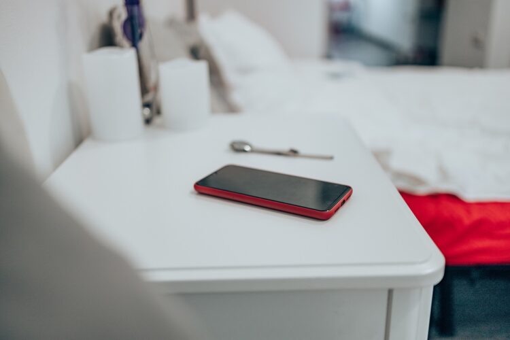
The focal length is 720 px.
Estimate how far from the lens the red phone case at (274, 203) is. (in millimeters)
About 695 millimeters.

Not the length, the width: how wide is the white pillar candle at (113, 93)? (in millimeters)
About 65 millimeters.

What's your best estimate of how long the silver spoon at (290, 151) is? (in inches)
About 4.8 inches.

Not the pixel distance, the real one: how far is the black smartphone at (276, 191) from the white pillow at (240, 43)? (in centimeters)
About 97.5 centimeters.

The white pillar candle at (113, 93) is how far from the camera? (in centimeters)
About 88.1 centimeters.

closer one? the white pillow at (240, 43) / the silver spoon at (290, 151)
The silver spoon.

